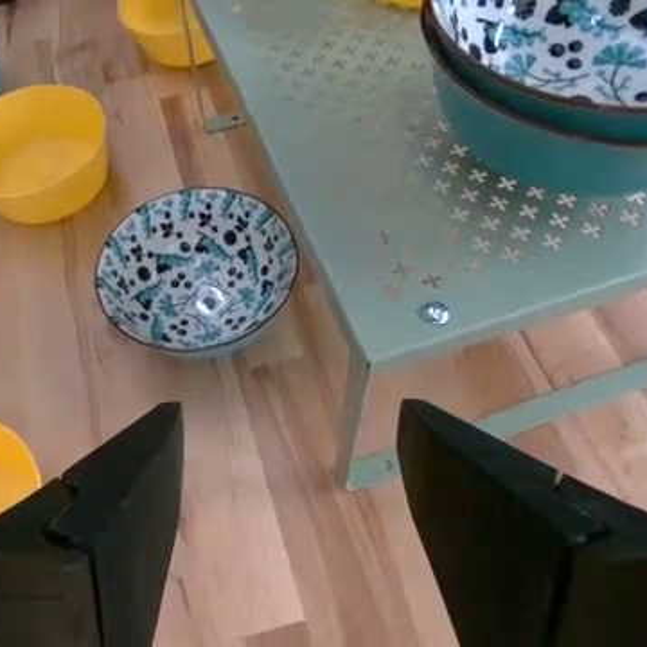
end effector lateral offset to the patterned bowl at [637, 70] = Right: 137 mm.
end effector lateral offset to the yellow bowl at [29, 150] = Left: 187 mm.
vertical gripper jog to the yellow bowl at [29, 150] in wrist frame = Up: 22 mm.
TCP to the yellow bowl at [29, 150] along tool axis = 405 mm.
